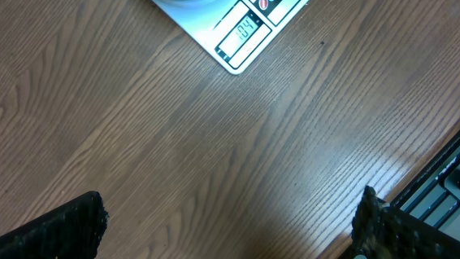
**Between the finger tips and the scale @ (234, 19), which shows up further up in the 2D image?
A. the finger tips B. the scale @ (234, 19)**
B

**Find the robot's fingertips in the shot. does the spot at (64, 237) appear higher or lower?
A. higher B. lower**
B

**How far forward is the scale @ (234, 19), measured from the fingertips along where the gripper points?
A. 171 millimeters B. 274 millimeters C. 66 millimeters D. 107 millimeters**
B

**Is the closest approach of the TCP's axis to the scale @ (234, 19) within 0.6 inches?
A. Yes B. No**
B

